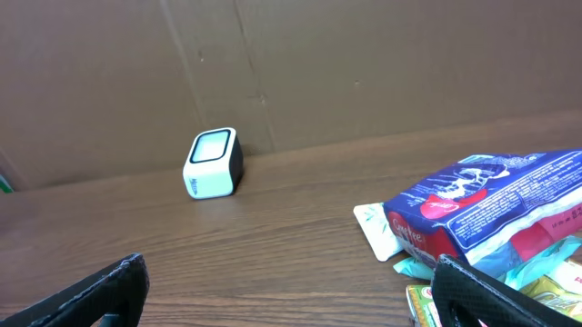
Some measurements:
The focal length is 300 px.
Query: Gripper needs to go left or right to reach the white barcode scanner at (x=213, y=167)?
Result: left
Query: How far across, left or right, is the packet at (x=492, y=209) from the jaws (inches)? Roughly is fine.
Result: right 5 in
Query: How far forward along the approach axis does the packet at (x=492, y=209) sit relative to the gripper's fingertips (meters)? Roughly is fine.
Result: roughly 0.10 m
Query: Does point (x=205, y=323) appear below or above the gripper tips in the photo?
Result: below
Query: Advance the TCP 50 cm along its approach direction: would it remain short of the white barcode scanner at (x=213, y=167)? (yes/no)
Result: no
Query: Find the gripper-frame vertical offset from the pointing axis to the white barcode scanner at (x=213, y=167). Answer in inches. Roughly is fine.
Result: down 6 in
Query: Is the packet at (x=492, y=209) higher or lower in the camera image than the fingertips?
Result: higher
